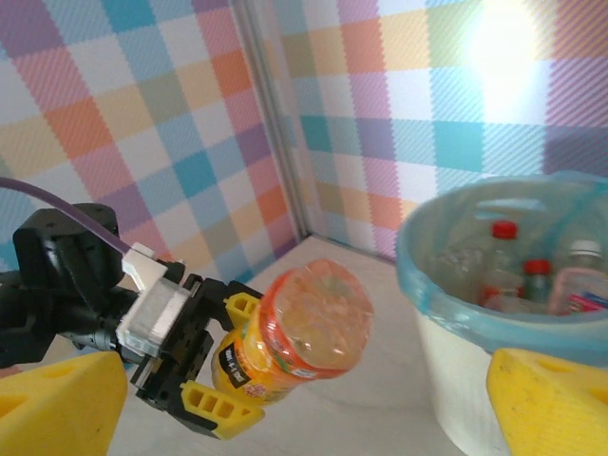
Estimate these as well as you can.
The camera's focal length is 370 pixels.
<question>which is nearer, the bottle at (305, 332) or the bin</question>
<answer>It's the bottle.</answer>
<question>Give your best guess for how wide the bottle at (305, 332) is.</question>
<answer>2.2 in</answer>
